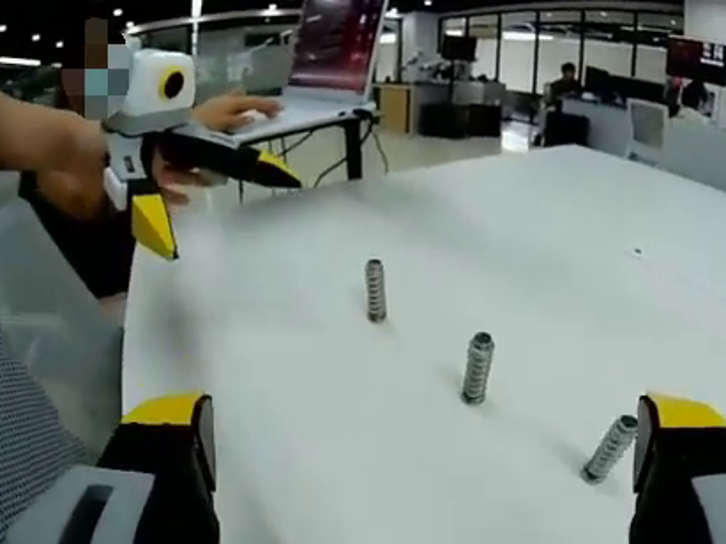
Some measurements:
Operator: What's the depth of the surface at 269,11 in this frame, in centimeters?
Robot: 474.3
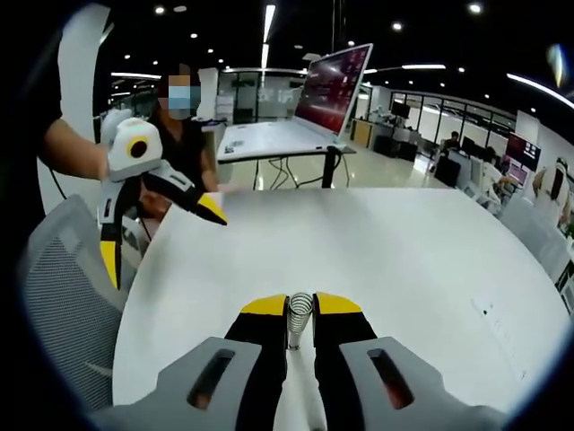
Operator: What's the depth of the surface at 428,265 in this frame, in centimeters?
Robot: 29.4
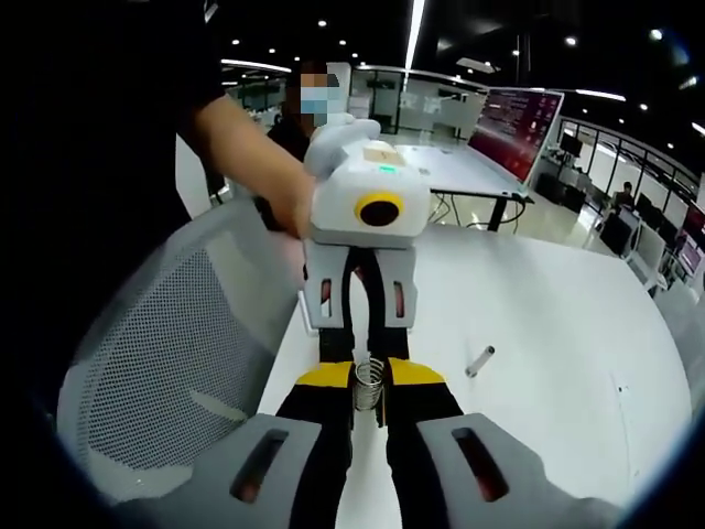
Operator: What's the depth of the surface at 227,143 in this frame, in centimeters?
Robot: 22.5
